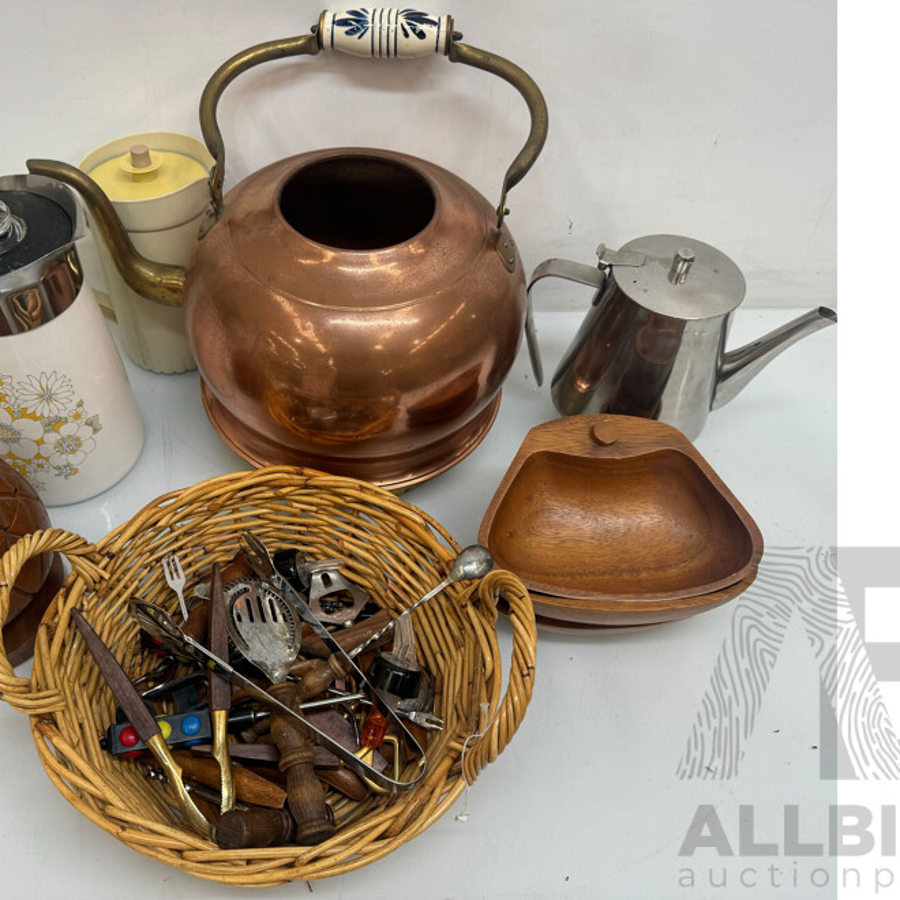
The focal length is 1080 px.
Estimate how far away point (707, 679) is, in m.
0.79
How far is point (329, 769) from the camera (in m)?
0.71
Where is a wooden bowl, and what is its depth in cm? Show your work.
Position in the image: (619, 516)
Edges: (494, 495), (762, 540)
Span in the image = √((762 − 494)² + (540 − 495)²) = 272 px
Real span ≈ 20.8 cm
Distance from the camera = focal length × real span ÷ span in the image = 1080 × 20.8 ÷ 272 = 82.6 cm
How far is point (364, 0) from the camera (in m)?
0.81
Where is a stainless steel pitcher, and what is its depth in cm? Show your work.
Position in the image: (660, 333)
Edges: (529, 344), (836, 321)
Span in the image = √((836 − 529)² + (344 − 321)²) = 308 px
Real span ≈ 23.7 cm
Distance from the camera = focal length × real span ÷ span in the image = 1080 × 23.7 ÷ 308 = 83.1 cm
